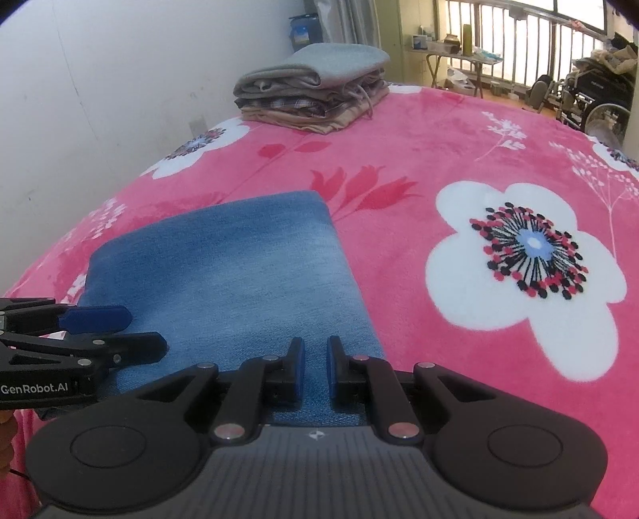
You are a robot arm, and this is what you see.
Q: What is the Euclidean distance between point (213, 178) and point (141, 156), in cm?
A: 96.3
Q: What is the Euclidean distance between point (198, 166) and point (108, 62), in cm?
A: 93.7
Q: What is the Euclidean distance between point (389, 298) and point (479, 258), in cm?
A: 9.3
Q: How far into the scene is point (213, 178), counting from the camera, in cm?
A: 39.1
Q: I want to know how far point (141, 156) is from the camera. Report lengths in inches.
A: 41.2
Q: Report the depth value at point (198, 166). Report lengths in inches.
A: 17.0
